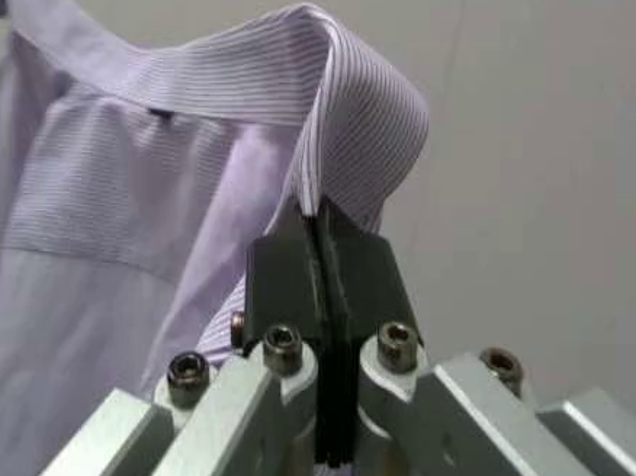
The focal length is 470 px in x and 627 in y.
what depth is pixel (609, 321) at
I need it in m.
0.448 m.
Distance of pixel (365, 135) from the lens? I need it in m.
0.154 m.
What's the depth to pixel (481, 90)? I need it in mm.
524 mm.
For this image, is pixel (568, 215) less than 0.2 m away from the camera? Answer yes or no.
No.
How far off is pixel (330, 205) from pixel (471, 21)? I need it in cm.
46.1 cm.
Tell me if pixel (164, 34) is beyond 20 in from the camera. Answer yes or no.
Yes.
